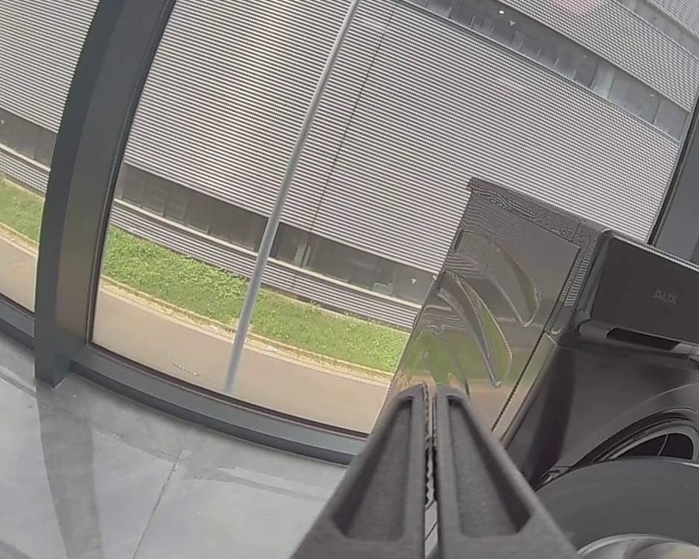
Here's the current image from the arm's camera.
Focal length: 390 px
Camera-to-point at (134, 352) range?

1056 mm

What distance is the point at (101, 86) from the camera at?

685 mm

What's the depth of the point at (273, 344) in this frame?

1036 mm

Between the point at (127, 267) and the point at (561, 34), which is further from where the shot was taken?

the point at (127, 267)

What is the Euclidean distance between the point at (101, 86) and the point at (341, 229)?

617 mm

